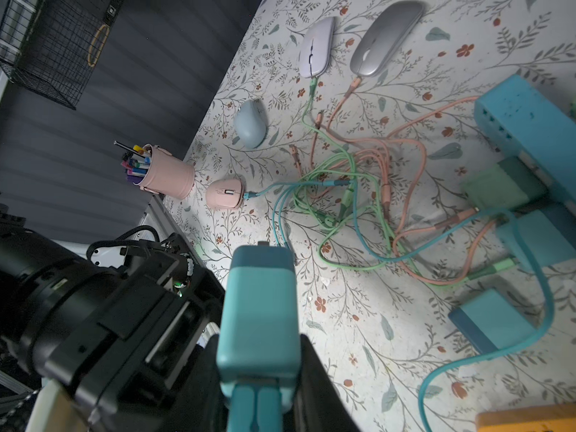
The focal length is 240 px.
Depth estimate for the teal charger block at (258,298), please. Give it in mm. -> around 89 mm
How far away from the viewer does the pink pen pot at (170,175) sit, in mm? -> around 543 mm
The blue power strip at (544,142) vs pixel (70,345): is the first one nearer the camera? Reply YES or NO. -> NO
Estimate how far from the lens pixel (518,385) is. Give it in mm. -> around 236 mm
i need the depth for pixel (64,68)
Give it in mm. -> around 443 mm
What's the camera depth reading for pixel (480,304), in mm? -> around 241 mm
